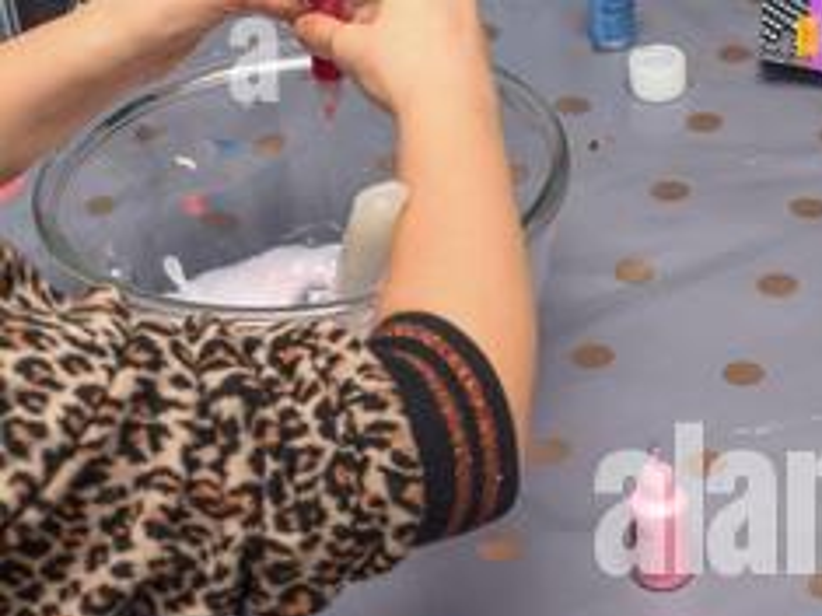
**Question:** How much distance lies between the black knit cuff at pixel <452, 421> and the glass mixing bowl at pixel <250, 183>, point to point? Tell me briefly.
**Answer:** ~0.42m

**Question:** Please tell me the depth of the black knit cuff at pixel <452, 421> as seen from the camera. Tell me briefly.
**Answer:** Looks like 1.18m.

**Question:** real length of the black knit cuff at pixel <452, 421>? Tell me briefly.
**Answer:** Approximately 0.08m.

